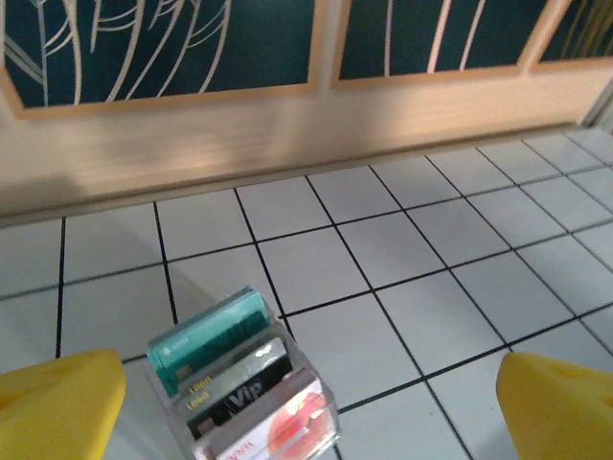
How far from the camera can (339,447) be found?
298 millimetres

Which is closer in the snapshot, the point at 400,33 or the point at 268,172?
the point at 400,33

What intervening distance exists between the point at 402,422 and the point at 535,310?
0.670ft

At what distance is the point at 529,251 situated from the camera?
1.527 feet

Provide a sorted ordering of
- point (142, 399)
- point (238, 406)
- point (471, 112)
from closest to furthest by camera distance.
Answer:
point (238, 406), point (142, 399), point (471, 112)

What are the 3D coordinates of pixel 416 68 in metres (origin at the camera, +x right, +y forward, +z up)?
(0.153, 0.515, 0.224)

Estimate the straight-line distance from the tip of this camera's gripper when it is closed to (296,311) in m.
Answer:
0.288

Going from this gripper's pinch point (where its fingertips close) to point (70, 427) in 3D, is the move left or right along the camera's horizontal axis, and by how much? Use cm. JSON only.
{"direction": "left", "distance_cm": 4.8}

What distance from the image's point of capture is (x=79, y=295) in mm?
366

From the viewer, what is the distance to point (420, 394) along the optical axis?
332 millimetres

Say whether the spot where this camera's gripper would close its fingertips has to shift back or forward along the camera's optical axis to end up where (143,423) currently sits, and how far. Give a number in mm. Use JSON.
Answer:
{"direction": "forward", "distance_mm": 202}

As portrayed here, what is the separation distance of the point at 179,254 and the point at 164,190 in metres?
0.117

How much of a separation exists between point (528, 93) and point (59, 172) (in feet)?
2.328

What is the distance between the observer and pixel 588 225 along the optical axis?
50.9 centimetres

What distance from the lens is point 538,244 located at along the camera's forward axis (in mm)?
475

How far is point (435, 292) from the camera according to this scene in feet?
1.343

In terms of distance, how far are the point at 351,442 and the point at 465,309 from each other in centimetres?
18.6

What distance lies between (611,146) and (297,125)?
1.885 ft

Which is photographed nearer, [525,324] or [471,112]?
[525,324]

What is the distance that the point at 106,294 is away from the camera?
370 mm

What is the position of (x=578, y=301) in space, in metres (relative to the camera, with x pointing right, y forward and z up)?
(0.306, 0.420, -0.077)

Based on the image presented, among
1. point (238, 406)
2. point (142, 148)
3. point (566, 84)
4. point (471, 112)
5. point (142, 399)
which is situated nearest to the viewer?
point (238, 406)

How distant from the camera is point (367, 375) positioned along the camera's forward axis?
0.339 meters

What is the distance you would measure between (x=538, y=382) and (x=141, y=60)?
42.9 centimetres

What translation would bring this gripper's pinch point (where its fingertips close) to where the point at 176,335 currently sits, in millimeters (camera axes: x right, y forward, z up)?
(-92, 173, -39)

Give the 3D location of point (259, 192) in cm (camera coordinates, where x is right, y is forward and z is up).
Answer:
(-5.9, 49.1, 5.2)
